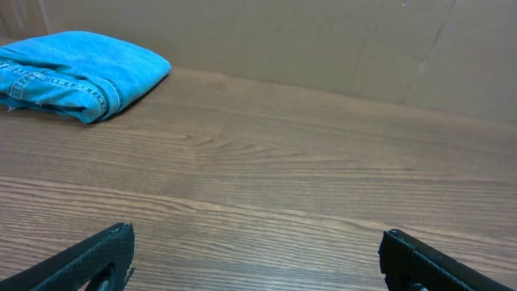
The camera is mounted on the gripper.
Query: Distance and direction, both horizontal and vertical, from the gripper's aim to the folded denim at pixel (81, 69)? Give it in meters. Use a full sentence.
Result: The planar move that aligns the end effector with the folded denim at pixel (81, 69) is 0.270 m left and 0.004 m up.
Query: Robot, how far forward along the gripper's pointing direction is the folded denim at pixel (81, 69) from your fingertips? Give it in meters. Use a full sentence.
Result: Along where the gripper points, the separation between its tips and the folded denim at pixel (81, 69) is 0.331 m.
